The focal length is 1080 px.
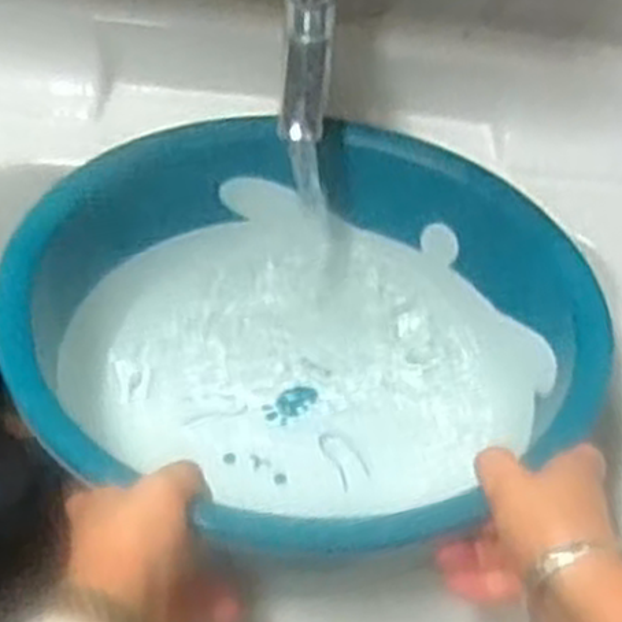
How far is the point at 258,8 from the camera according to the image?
0.81 m

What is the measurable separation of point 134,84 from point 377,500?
0.38 m

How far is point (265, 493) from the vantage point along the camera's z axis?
0.72m

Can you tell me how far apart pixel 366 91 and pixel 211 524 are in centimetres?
43.1

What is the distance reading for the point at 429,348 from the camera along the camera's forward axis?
2.654 ft

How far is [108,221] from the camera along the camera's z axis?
0.72 m

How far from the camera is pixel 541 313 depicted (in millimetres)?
733

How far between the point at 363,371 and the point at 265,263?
12.3cm

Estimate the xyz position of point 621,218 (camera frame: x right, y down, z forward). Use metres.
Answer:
(0.238, -0.070, 0.835)

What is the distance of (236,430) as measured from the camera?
0.75m

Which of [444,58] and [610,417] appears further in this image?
[444,58]

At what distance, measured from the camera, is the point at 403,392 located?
0.79 metres

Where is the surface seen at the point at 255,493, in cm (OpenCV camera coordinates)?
(-3.7, 12.4, 71.9)

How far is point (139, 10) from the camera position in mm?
835

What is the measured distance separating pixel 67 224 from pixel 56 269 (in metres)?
0.03

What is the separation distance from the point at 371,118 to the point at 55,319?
32.2 centimetres

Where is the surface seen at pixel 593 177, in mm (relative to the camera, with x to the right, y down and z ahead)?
(220, -103, 850)

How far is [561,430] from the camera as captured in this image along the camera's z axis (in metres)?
0.66

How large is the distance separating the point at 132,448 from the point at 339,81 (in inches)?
13.24
